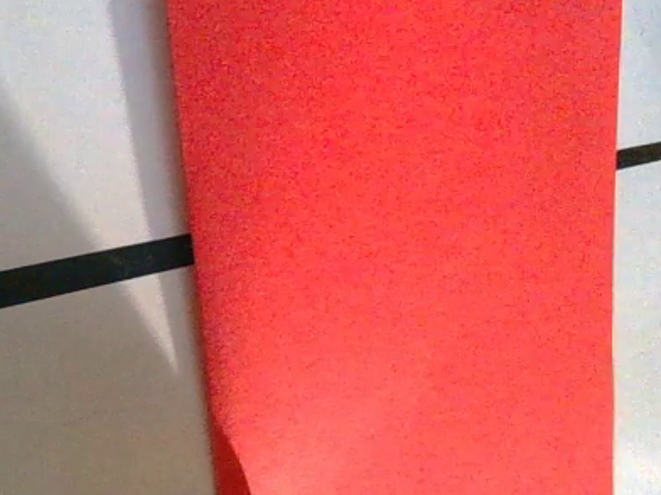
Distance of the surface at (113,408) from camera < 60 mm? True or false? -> false
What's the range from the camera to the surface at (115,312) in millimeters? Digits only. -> 76
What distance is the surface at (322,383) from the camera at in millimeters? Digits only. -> 97
